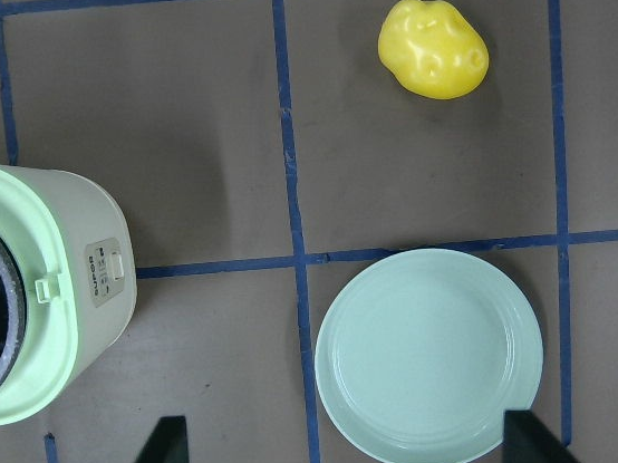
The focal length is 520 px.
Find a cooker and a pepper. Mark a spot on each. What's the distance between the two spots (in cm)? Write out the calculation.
Cooker: at (50, 249), depth ≈ 30.9 cm
Pepper: at (434, 47), depth ≈ 40.6 cm
Gap in the image plane ≈ 29.8 cm
Depth gap = 40.6 - 30.9 = 9.7 cm
Distance = √(gap in the image plane² + depth gap²) = √(29.8² + 9.7²) = 31.3 cm
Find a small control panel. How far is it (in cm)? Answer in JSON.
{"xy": [106, 276], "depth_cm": 37.1}
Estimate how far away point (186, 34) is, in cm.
44.9
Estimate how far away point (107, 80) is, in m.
0.453
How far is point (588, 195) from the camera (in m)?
0.465
